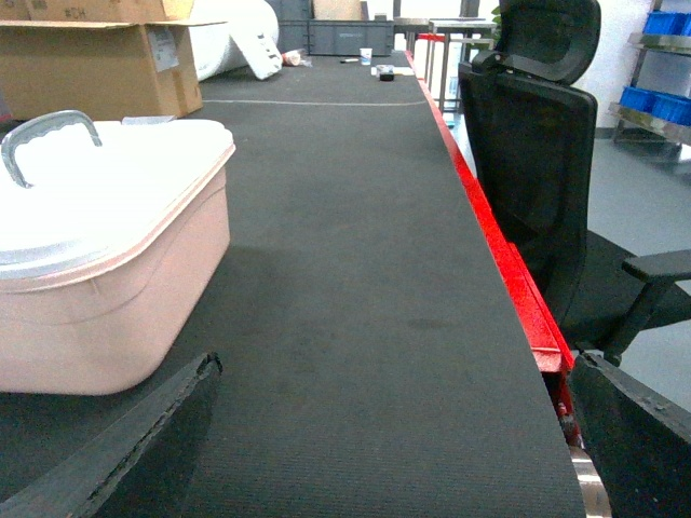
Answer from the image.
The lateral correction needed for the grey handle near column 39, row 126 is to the left.
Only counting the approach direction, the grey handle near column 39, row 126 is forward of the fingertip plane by 29.7 centimeters.
